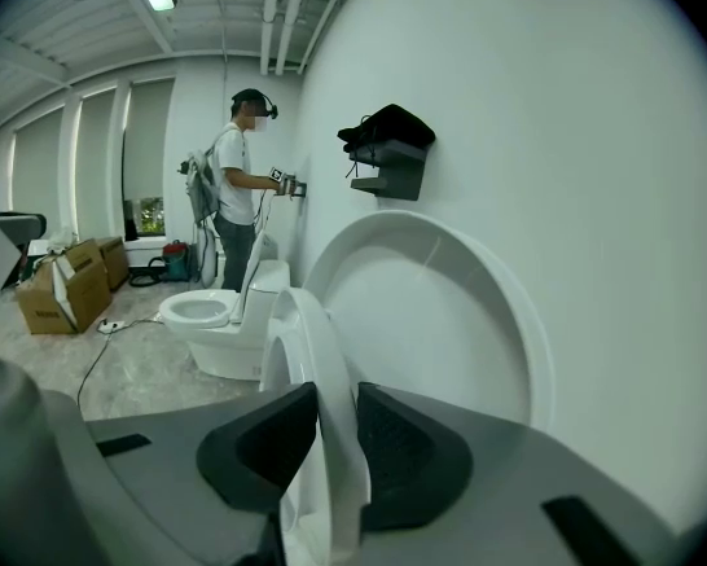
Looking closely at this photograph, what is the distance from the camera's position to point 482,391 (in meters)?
0.101

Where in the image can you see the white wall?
[597,210]

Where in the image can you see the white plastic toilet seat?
[306,338]

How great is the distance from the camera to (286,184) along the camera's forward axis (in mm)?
1125

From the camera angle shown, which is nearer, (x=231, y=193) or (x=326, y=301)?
(x=326, y=301)

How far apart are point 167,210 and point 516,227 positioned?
291.3 cm

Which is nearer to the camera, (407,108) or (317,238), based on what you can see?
(407,108)

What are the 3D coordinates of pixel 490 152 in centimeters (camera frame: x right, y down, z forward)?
(20.2, -19.0, 22.6)

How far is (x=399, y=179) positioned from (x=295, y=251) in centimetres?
134.7

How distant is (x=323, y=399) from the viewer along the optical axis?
0.103m

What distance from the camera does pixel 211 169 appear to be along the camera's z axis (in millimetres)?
894

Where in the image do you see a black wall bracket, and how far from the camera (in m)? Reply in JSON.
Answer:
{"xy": [390, 144], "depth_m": 0.306}

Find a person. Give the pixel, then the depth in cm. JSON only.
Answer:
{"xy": [236, 170], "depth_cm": 90.2}

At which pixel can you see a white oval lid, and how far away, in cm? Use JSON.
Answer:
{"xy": [443, 312], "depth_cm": 13.8}

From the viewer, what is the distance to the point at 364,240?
21.9 cm

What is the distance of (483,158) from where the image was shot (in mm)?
237

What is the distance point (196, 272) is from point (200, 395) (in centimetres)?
177.4

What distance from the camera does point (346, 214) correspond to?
0.679 m

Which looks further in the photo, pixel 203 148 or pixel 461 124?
pixel 203 148

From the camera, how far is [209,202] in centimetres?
93.8

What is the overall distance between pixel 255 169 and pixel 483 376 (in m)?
2.645

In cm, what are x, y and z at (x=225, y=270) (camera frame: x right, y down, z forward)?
(-87.8, -9.1, 119.3)
